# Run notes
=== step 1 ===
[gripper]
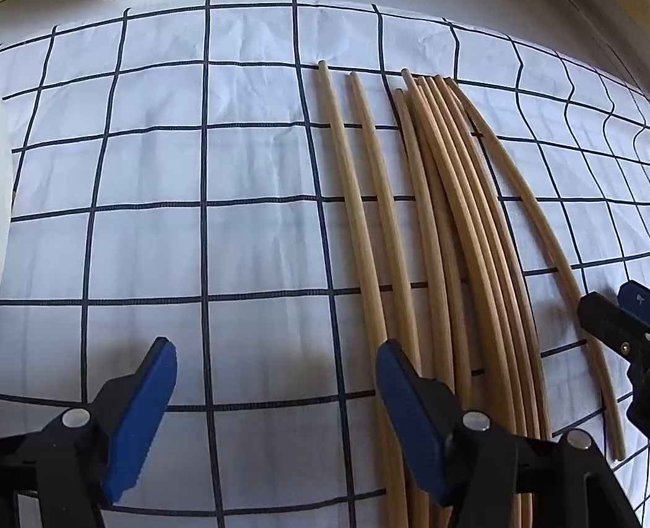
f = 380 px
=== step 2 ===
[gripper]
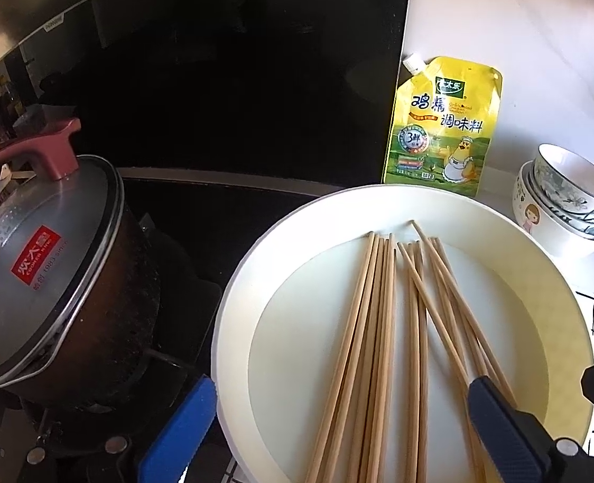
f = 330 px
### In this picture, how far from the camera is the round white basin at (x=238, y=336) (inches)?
9.0 inches

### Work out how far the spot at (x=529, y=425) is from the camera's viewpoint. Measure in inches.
2.3 inches

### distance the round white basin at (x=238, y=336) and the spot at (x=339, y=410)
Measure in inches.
3.6 inches

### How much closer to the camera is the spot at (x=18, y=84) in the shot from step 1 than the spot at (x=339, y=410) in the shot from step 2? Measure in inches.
2.7 inches

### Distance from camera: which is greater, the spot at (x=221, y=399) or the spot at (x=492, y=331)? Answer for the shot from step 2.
the spot at (x=492, y=331)

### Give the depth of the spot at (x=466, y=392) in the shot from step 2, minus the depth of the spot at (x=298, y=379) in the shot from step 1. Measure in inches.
3.0 inches

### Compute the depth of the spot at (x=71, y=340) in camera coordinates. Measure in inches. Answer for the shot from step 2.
5.7 inches

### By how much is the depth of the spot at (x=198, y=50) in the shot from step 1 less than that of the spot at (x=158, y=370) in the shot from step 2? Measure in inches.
2.6 inches

